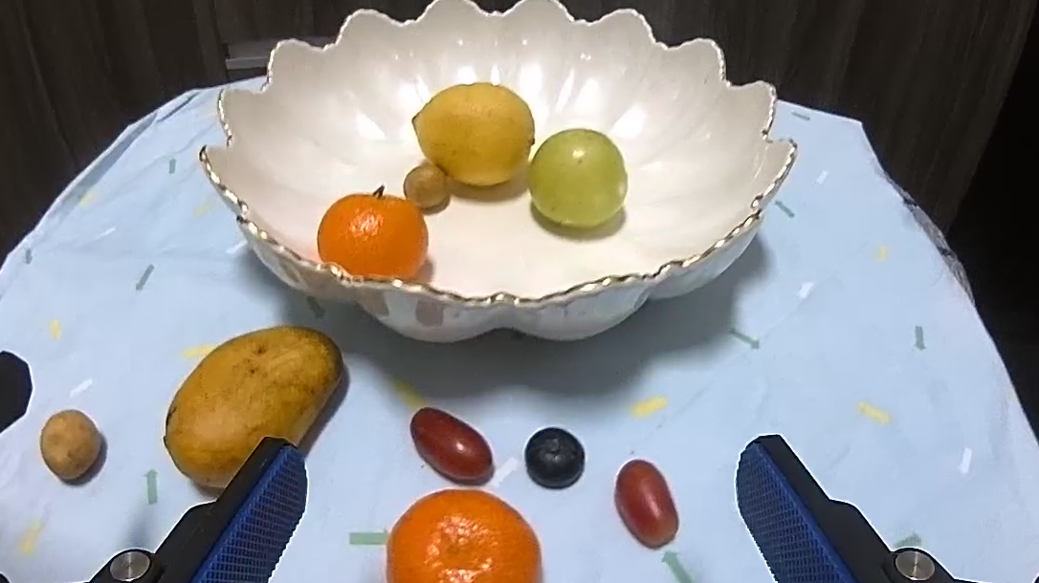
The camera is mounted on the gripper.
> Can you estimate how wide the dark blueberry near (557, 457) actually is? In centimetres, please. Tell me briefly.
roughly 2.1 cm
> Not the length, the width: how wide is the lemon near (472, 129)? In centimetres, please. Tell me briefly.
Just about 5.9 cm.
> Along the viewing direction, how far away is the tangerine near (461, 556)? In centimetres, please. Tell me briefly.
It's roughly 14.6 cm from the lens.
